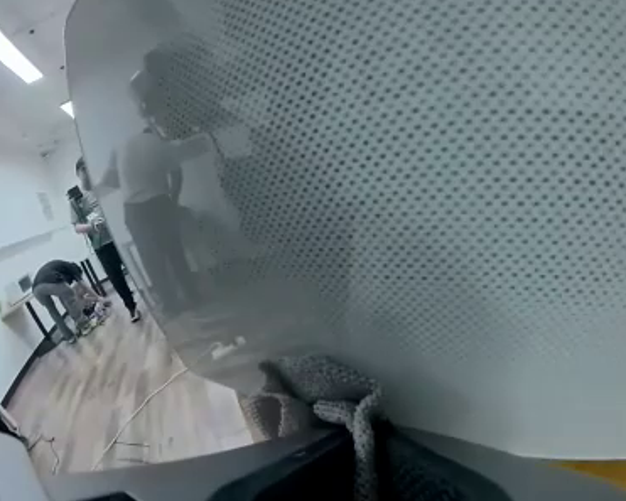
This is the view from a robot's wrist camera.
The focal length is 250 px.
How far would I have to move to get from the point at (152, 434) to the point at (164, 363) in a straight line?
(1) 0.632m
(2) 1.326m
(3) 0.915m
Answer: (1)
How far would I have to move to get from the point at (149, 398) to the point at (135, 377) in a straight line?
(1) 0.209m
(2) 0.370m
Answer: (2)
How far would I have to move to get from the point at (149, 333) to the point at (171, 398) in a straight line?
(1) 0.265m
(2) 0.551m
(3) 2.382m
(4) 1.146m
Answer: (4)
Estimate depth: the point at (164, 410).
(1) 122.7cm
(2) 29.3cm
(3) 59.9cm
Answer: (1)
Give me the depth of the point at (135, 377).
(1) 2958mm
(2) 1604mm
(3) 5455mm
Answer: (2)
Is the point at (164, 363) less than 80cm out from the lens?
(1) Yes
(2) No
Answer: (2)
